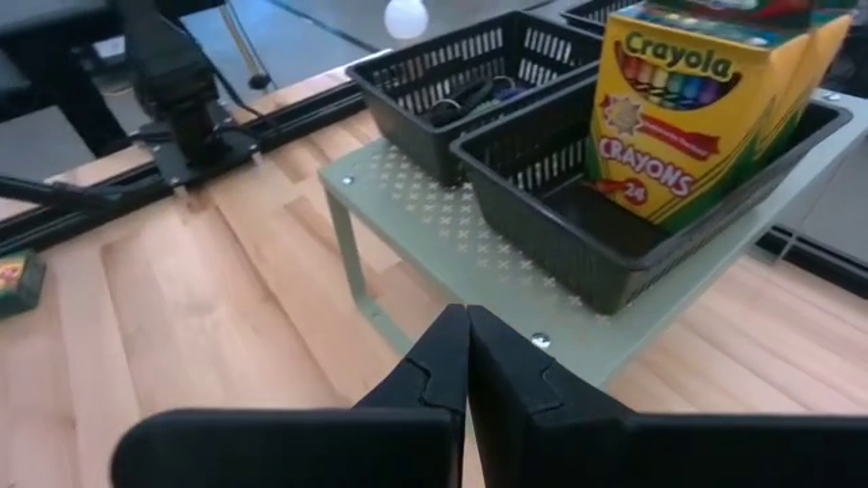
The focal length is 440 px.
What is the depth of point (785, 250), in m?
0.388
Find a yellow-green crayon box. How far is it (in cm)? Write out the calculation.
Pixel: (695, 72)
Opposite edges: (595, 106), (759, 136)
Size in pixels = √((759 − 595)² + (136 − 106)²) = 167 px
True size ≈ 7.4 cm
Depth = focal length × true size / size in pixels = 440 × 7.4 / 167 = 19.5 cm
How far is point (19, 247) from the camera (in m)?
0.512
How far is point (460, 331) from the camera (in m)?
0.087
